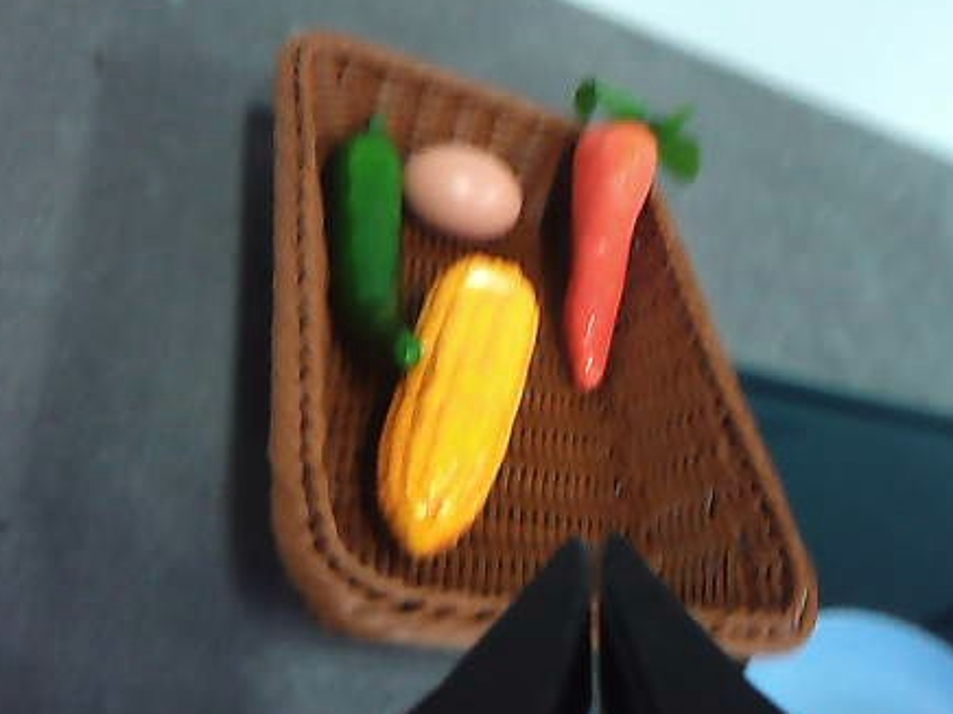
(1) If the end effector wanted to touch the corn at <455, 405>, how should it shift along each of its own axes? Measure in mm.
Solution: Shift 50 millimeters left, 77 millimeters down and 211 millimeters forward.
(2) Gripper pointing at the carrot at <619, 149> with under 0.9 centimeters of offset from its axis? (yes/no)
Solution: No.
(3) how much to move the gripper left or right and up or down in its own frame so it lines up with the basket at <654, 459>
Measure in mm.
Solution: It's 24 millimeters right and 133 millimeters down.
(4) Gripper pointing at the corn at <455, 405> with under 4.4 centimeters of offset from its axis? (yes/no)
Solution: No.
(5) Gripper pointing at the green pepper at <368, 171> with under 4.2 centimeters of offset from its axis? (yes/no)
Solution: No.
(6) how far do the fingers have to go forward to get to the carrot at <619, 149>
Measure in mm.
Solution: 382 millimeters or so.
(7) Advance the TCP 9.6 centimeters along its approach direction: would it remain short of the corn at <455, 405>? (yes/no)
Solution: Yes.
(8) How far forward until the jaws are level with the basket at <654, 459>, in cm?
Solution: It's 27.4 centimeters.
